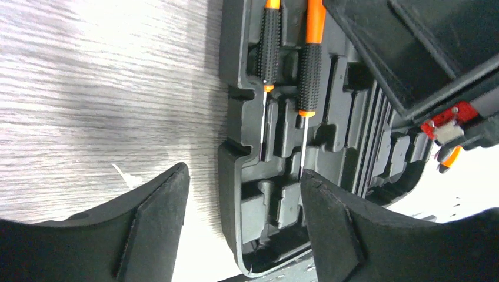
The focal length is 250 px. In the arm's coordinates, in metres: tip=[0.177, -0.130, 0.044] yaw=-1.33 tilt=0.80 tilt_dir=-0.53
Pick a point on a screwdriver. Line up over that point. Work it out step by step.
Screwdriver: pixel (310, 64)
Where the gripper would land: (239, 170)
Error right in the picture ~ 0.055 m
Error up in the picture ~ 0.061 m
Picture right, in the arm's axes = (cos(yaw), sin(yaw)) = (cos(-1.33), sin(-1.33)) = (0.238, -0.971)
Picture up, in the arm's axes = (-sin(yaw), cos(yaw)) = (0.971, 0.238)
Move = error right * picture right + error up * picture up = 0.055 * (0.238, -0.971) + 0.061 * (0.971, 0.238) = (0.072, -0.039) m
Goal = tip + move = (0.177, -0.130) + (0.072, -0.039) = (0.249, -0.169) m
Distance to move = sqrt(0.072**2 + (-0.039)**2) = 0.082 m
Lined up to begin with (within 0.02 m)? 0.082 >= 0.02, so no
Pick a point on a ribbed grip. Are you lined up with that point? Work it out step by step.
Ribbed grip: pixel (309, 80)
Where the gripper would land: (239, 170)
Error right in the picture ~ 0.054 m
Error up in the picture ~ 0.049 m
Picture right, in the arm's axes = (cos(yaw), sin(yaw)) = (cos(-1.33), sin(-1.33)) = (0.238, -0.971)
Picture up, in the arm's axes = (-sin(yaw), cos(yaw)) = (0.971, 0.238)
Move = error right * picture right + error up * picture up = 0.054 * (0.238, -0.971) + 0.049 * (0.971, 0.238) = (0.060, -0.041) m
Goal = tip + move = (0.177, -0.130) + (0.060, -0.041) = (0.237, -0.171) m
Distance to move = sqrt(0.060**2 + (-0.041)**2) = 0.073 m
Lined up (within 0.02 m)? 0.073 >= 0.02, so no
